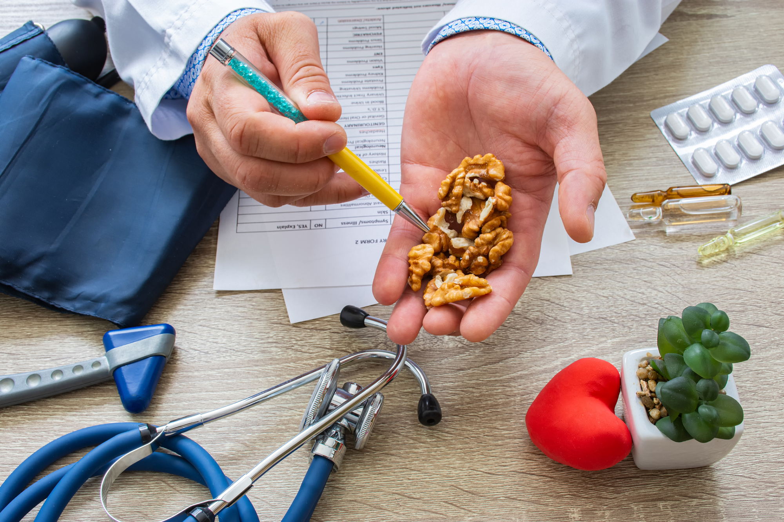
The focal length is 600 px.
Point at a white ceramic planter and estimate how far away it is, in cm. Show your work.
Location: (654, 439)
Endpoints: (621, 384), (710, 464)
Apparent span = sqrt((710 - 621)^2 + (464 - 384)^2) = 120 px
True span ≈ 5.7 cm
Depth = focal length * true span / apparent span = 600 * 5.7 / 120 = 28.5 cm
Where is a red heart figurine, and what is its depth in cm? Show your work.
Location: (580, 417)
Endpoints: (578, 360), (582, 468)
Apparent span = sqrt((582 - 578)^2 + (468 - 360)^2) = 108 px
True span ≈ 5.3 cm
Depth = focal length * true span / apparent span = 600 * 5.3 / 108 = 29.4 cm
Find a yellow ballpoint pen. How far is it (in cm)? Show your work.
Location: (298, 117)
Endpoints: (214, 45), (429, 230)
Apparent span = sqrt((429 - 214)^2 + (230 - 45)^2) = 284 px
True span ≈ 14.8 cm
Depth = focal length * true span / apparent span = 600 * 14.8 / 284 = 31.3 cm
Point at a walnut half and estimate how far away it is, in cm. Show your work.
Location: (459, 289)
Endpoints: (425, 303), (488, 283)
Apparent span = sqrt((488 - 425)^2 + (303 - 283)^2) = 66 px
True span ≈ 3.6 cm
Depth = focal length * true span / apparent span = 600 * 3.6 / 66 = 32.7 cm
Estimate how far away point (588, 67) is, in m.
0.40
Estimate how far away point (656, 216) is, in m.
0.38
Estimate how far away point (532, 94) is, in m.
0.34
